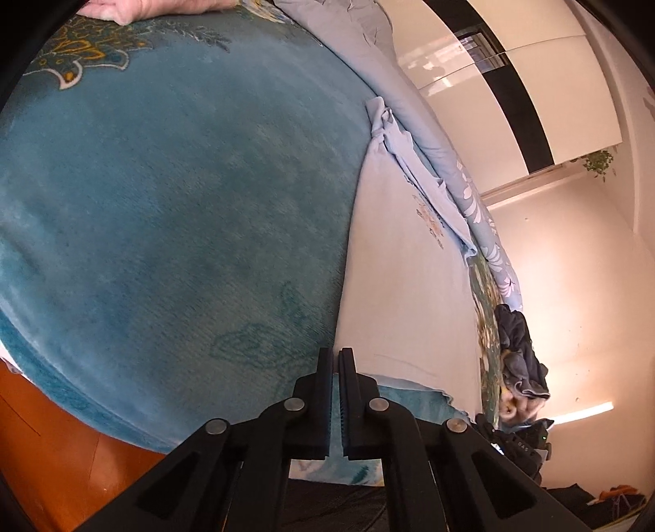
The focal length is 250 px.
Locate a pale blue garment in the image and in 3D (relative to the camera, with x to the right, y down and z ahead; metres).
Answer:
[401,278], at (0.066, -0.004, 0.228)

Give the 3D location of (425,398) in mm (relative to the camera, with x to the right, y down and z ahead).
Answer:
(90, 109, 209)

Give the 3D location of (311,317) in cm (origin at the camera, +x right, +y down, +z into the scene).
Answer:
(-1.1, 2.0, 14.5)

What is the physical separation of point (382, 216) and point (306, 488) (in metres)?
0.24

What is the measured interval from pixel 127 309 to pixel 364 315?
0.14m

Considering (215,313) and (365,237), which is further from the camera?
(365,237)

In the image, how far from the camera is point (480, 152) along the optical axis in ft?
4.96

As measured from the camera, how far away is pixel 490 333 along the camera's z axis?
51.3 centimetres

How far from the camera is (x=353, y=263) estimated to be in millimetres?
182

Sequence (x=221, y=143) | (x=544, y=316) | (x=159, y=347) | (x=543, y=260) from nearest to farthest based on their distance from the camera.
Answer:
(x=159, y=347) → (x=221, y=143) → (x=544, y=316) → (x=543, y=260)

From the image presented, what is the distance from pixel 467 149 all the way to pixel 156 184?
208.8 centimetres

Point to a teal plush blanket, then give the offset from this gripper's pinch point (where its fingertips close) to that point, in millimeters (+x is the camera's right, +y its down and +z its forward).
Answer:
(184, 205), offset (-70, -73, -28)

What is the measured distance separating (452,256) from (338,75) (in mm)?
392

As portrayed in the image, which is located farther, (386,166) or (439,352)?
(386,166)

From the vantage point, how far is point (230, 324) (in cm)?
10.8

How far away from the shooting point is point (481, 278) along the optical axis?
59.9 centimetres

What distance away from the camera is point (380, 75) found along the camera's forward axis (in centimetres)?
43.7

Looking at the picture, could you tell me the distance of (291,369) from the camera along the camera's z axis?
12.5 cm

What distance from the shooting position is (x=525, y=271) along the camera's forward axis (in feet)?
7.24
